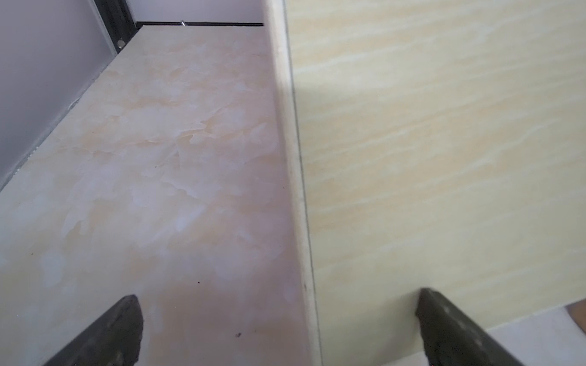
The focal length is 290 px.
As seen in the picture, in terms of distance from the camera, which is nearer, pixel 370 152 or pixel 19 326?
pixel 370 152

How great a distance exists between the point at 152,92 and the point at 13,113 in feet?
0.49

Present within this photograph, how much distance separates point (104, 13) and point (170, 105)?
234 millimetres

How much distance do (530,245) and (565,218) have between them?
13 mm

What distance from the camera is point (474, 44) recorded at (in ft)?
0.22

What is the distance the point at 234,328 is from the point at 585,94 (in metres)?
0.17

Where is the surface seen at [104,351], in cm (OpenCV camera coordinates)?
(-5.2, 4.3, 8.1)

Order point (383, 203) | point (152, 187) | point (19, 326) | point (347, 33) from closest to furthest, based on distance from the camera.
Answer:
point (347, 33) < point (383, 203) < point (19, 326) < point (152, 187)

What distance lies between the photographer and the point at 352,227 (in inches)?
3.13

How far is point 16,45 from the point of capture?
276 mm

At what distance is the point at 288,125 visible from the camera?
0.07 meters

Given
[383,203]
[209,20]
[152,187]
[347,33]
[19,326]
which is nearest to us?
[347,33]

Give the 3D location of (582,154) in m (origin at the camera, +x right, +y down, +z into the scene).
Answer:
(0.084, -0.008, 0.089)

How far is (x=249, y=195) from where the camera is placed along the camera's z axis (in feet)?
0.70

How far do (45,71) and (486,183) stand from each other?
0.43 m

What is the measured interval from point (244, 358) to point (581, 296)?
142mm

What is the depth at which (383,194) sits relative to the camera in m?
0.08

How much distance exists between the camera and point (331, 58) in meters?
0.06

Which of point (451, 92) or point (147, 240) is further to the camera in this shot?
point (147, 240)

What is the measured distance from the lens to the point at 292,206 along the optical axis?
7.4 cm

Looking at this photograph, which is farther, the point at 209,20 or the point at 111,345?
the point at 209,20

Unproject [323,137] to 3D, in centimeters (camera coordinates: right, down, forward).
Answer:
(0.7, -1.0, 6.8)

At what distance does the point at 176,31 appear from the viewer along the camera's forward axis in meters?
0.36
